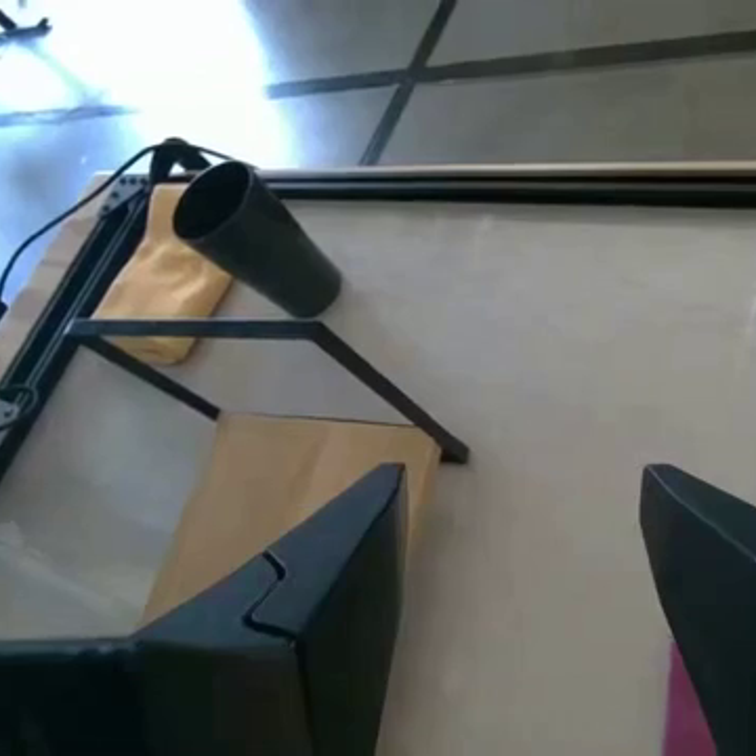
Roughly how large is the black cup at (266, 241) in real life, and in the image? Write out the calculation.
Physical size ≈ 14.4 cm
Edge pixels: (191, 185), (337, 294)
Size in pixels = sqrt((337 - 191)^2 + (294 - 185)^2) = 182 px
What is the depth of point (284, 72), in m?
2.640
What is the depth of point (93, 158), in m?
2.970
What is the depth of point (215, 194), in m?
0.538
